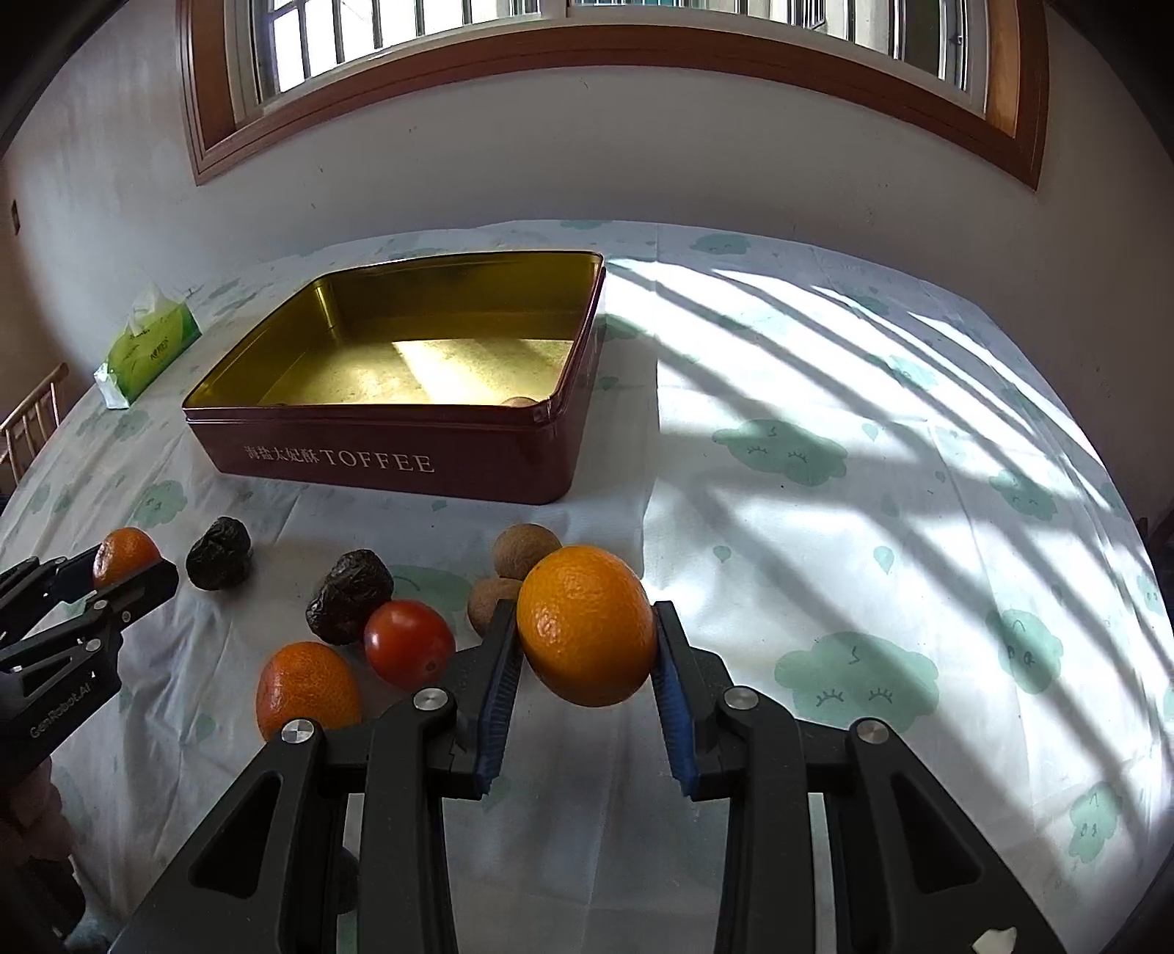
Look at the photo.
Could a parallel gripper set to 56 millimetres close around the orange at [585, 614]?
Answer:
Yes.
Tell me which of the red tomato and the orange at [585, 614] sits nearer to the lens.
Answer:
The orange.
